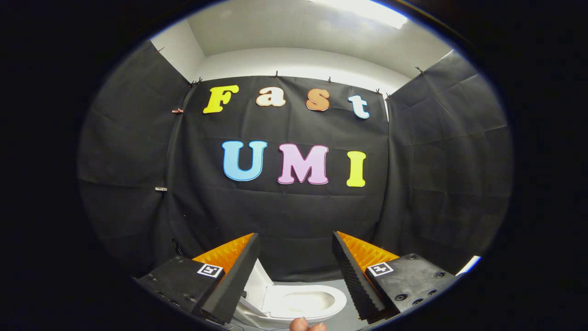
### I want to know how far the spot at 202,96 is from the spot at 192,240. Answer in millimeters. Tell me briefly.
Just about 1468 millimeters.

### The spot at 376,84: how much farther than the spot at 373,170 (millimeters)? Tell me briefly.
Just about 226 millimeters.

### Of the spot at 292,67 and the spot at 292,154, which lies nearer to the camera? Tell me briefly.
The spot at 292,154 is closer.

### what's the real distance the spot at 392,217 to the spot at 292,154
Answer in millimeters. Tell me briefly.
Estimated: 1002 millimeters.

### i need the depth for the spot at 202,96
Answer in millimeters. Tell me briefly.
The camera is 1052 millimeters from the spot at 202,96.

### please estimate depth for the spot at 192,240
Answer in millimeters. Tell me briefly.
About 862 millimeters.

